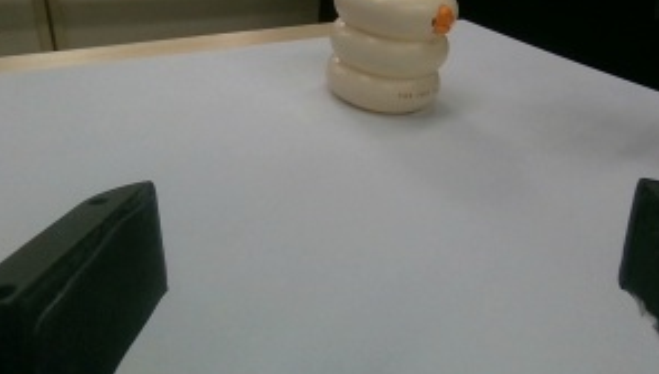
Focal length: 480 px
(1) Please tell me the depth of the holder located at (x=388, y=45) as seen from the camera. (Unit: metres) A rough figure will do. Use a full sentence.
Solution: The range from the camera to the holder located at (x=388, y=45) is 0.37 m.
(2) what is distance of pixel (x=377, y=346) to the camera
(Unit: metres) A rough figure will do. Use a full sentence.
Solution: The depth of pixel (x=377, y=346) is 0.21 m.
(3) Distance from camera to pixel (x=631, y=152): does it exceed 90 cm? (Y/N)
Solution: N.
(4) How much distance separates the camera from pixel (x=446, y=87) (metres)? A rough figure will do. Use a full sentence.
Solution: Pixel (x=446, y=87) lies at roughly 0.48 m from the camera.
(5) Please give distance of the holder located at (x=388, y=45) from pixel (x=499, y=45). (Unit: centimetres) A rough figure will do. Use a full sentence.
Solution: The holder located at (x=388, y=45) and pixel (x=499, y=45) sit about 33 cm from each other.
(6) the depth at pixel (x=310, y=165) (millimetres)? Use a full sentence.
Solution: The depth of pixel (x=310, y=165) is 323 mm.
